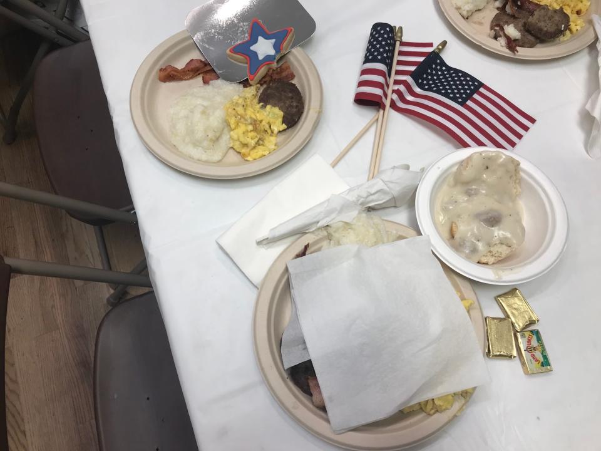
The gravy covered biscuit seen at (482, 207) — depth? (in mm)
556 mm

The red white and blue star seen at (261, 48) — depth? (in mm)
628 mm

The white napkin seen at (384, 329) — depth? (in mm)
480 mm

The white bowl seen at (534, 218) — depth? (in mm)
565 mm

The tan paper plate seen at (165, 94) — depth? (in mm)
640 mm

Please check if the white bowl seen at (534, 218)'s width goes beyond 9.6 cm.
yes

